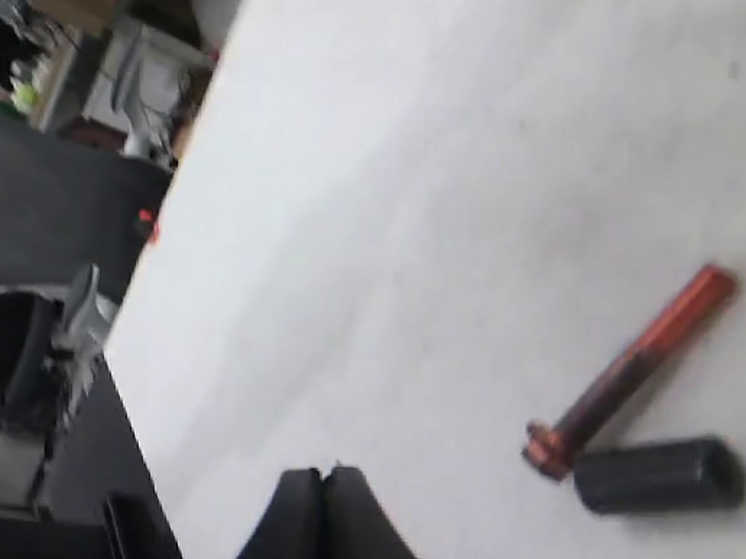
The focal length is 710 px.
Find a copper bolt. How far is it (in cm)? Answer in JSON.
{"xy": [554, 448], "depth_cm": 19.6}
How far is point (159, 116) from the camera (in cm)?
177.5
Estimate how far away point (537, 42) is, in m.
0.277
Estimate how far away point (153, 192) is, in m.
1.528
